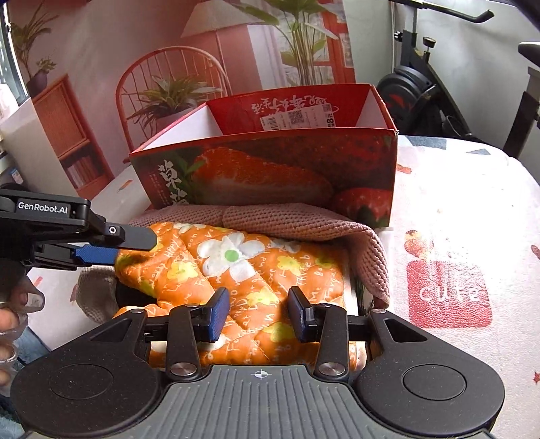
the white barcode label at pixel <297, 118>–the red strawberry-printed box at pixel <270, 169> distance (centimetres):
22.2
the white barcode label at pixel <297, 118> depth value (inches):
15.8
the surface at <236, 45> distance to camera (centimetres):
68.4
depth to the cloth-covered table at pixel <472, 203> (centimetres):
26.0
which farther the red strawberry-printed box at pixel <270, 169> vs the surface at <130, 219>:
surface at <130, 219>
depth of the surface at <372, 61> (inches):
40.4
